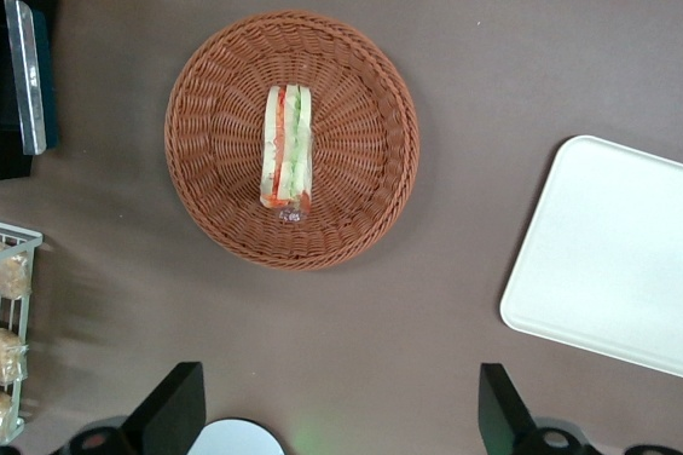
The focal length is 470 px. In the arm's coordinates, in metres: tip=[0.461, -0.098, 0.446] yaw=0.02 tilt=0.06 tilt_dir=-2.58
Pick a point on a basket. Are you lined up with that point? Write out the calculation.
Basket: at (377, 206)
Spot straight below the gripper: (384, 196)
Offset right in the picture ≈ -0.009 m
Offset up in the picture ≈ -0.012 m
Picture right, in the arm's axes = (cos(yaw), sin(yaw)) = (cos(0.02), sin(0.02)) = (1.000, 0.020)
Picture up, in the arm's axes = (-sin(yaw), cos(yaw)) = (-0.020, 1.000)
Move = offset right * picture right + offset up * picture up = -0.009 * (1.000, 0.020) + (-0.012) * (-0.020, 1.000) = (-0.009, -0.012) m
New position = tip + move = (0.461, -0.098) + (-0.009, -0.012) = (0.452, -0.110) m
Distance to move = sqrt((-0.009)^2 + (-0.012)^2) = 0.015 m
Lined up (within 0.02 m)? 0.015 < 0.02, so yes
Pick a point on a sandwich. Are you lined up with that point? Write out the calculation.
Sandwich: at (289, 148)
Spot straight below the gripper: (384, 196)
Offset right in the picture ≈ -0.099 m
Offset up in the picture ≈ 0.061 m
Picture right, in the arm's axes = (cos(yaw), sin(yaw)) = (cos(0.02), sin(0.02)) = (1.000, 0.020)
Picture up, in the arm's axes = (-sin(yaw), cos(yaw)) = (-0.020, 1.000)
Move = offset right * picture right + offset up * picture up = -0.099 * (1.000, 0.020) + 0.061 * (-0.020, 1.000) = (-0.100, 0.059) m
New position = tip + move = (0.461, -0.098) + (-0.100, 0.059) = (0.361, -0.039) m
Distance to move = sqrt((-0.100)^2 + 0.059^2) = 0.116 m
Lined up (within 0.02 m)? 0.116 >= 0.02, so no
